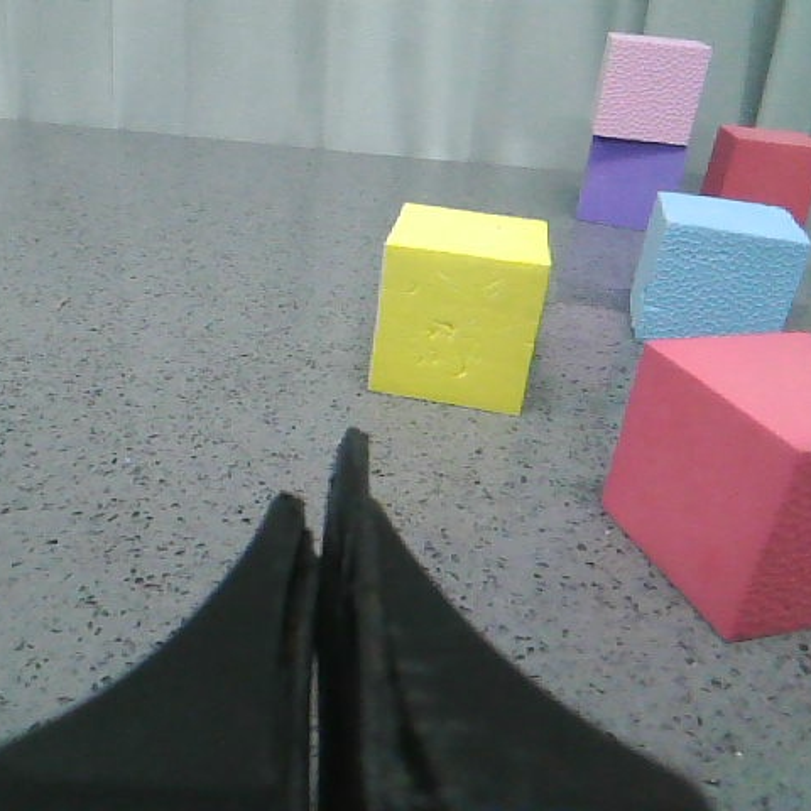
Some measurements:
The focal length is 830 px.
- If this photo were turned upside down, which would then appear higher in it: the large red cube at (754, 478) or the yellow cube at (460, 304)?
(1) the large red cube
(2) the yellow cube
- (1) the large red cube
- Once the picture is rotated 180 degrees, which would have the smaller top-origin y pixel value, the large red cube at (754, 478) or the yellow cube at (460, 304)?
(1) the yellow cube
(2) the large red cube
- (2) the large red cube
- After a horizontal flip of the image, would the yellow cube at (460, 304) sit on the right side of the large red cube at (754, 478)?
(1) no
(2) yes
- (2) yes
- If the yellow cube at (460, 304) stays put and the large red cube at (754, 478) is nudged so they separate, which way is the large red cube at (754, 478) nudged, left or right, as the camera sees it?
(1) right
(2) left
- (1) right
